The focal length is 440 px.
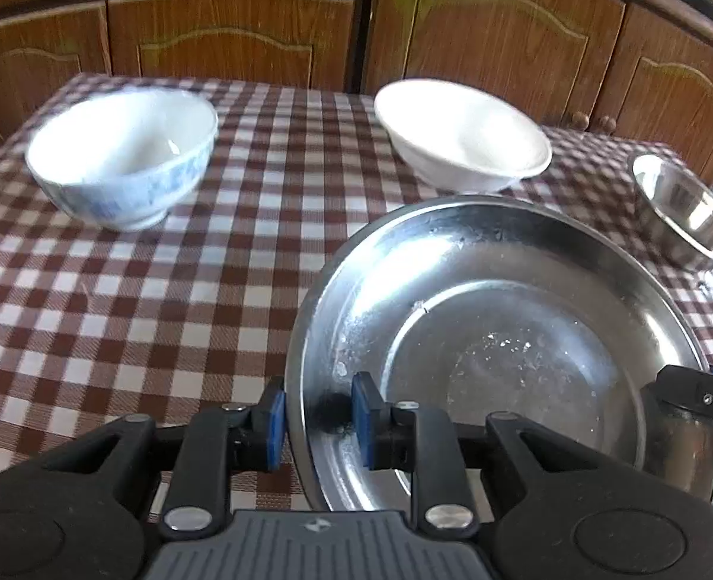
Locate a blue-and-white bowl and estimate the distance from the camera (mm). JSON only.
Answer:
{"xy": [122, 159], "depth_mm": 279}

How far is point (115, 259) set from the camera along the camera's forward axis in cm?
24.8

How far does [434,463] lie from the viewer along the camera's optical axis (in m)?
0.078

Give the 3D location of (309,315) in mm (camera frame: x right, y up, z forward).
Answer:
(-17, -9, 160)

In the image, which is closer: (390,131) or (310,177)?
(390,131)

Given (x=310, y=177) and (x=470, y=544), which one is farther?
(x=310, y=177)

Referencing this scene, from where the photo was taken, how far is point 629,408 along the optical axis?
17.8 cm

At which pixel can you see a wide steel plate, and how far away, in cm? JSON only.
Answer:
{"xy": [501, 331], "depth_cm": 19.9}

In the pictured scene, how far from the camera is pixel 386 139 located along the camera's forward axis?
1.296ft

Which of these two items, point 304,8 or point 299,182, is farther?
point 304,8

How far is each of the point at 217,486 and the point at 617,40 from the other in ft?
2.443

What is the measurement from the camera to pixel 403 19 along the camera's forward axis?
520 mm

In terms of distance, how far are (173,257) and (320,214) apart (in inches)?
4.17

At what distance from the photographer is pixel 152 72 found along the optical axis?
560 mm

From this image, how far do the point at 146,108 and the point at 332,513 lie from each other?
1.018 ft

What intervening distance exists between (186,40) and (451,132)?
422 millimetres

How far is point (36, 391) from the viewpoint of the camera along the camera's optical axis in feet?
0.593

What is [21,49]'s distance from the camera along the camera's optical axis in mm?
481

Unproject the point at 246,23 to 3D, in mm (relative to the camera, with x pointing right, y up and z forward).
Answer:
(-148, 375, 525)

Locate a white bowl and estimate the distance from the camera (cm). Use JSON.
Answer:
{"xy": [462, 136], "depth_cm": 38.6}
